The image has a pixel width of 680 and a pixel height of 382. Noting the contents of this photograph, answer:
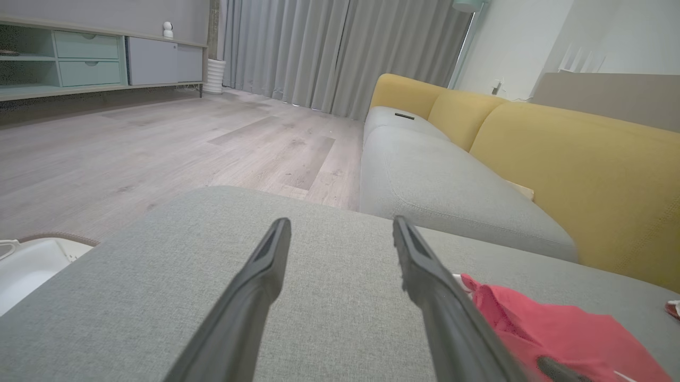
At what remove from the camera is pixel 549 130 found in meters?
0.981

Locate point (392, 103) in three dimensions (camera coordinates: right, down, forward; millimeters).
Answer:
(568, -1060, 2762)

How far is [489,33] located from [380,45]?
4.263ft

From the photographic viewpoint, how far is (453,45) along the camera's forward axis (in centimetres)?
322.8

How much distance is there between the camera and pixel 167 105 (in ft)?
7.023

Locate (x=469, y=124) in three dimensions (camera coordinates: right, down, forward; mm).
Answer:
(845, -508, 1675)

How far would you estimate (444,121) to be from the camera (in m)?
2.166

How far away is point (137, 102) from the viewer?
201.6 cm

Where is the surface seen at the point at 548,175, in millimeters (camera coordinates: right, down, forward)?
(758, -96, 918)

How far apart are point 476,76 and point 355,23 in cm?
168.6

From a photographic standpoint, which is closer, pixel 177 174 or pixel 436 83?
pixel 177 174

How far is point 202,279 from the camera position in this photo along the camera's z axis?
0.852 feet

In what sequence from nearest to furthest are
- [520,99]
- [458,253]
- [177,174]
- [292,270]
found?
1. [292,270]
2. [458,253]
3. [177,174]
4. [520,99]

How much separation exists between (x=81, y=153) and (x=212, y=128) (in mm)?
847

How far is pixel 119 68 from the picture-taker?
1.663m

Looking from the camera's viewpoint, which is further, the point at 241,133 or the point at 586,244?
the point at 241,133

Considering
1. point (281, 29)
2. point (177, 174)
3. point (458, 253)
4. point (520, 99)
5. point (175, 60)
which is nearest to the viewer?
point (458, 253)

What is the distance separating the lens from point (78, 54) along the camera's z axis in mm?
1384

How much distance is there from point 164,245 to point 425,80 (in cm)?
379.5

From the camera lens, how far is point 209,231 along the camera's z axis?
331mm

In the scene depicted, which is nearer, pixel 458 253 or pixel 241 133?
pixel 458 253

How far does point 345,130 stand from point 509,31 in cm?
167.9

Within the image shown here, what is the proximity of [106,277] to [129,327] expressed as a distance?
73mm
